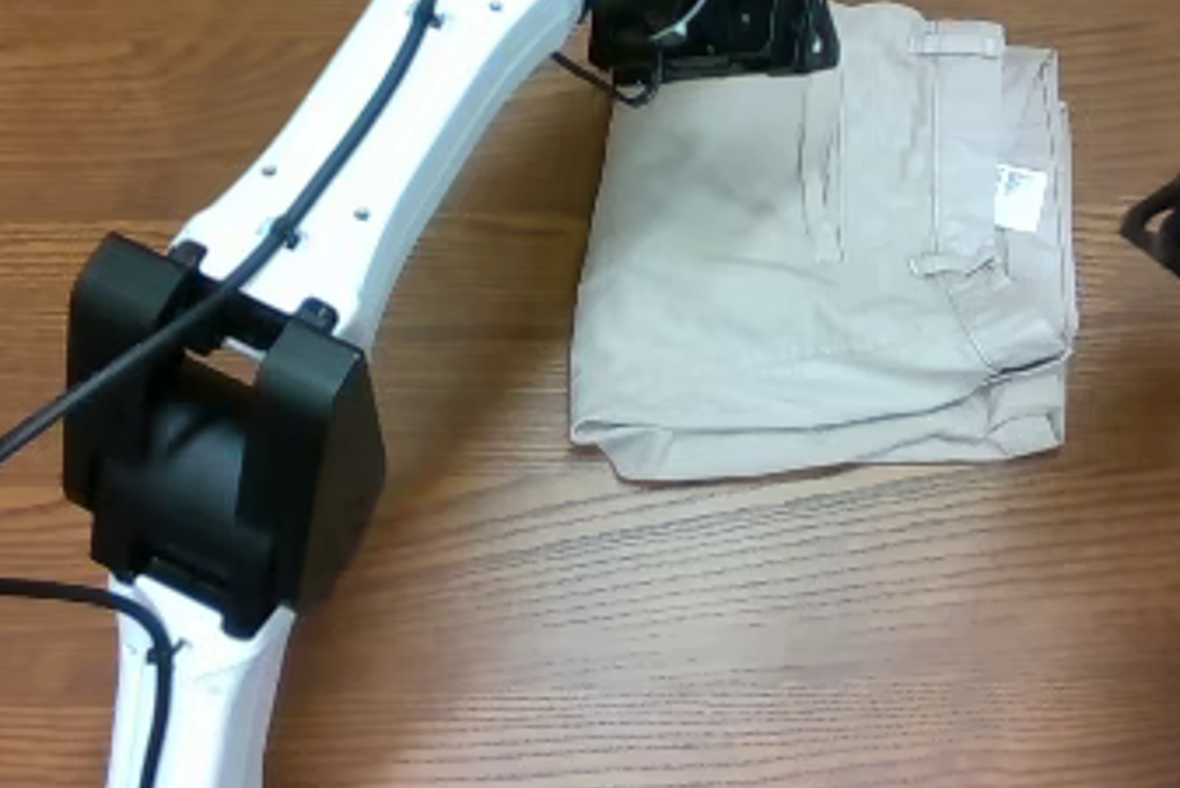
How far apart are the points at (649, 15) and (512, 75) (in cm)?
15.2
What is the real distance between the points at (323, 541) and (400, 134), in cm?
13.5
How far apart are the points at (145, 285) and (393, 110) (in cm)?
9.8
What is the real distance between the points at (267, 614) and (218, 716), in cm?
6.9
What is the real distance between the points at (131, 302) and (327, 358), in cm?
6.3
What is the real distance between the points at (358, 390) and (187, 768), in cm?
21.1
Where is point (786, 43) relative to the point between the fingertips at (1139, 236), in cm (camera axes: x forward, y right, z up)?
-4.9, -17.8, 8.8
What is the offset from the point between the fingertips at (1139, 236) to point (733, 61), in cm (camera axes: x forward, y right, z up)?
-5.1, -20.3, 8.0
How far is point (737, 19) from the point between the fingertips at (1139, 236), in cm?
23.1
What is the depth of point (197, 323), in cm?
53.2
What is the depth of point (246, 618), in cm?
53.6
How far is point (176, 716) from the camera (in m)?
0.587
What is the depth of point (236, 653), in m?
0.557
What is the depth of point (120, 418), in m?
0.508
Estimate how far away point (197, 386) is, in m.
0.541
